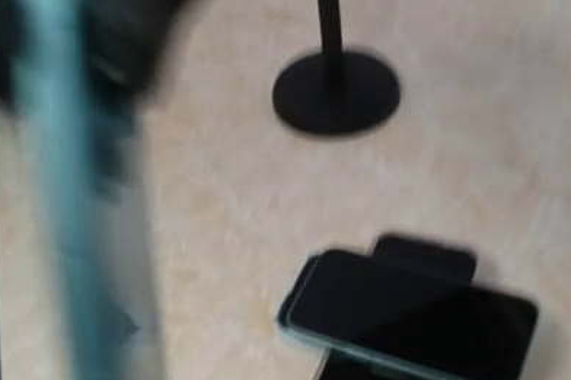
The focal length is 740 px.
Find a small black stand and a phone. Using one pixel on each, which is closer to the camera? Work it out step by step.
Small black stand: pixel (337, 92), depth ≈ 63.7 cm
Phone: pixel (440, 329), depth ≈ 43.5 cm
Comparison: 43.5 < 63.7
Closer: phone
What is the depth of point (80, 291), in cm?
10.7
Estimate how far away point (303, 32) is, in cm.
73.6
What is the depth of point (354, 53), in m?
0.670
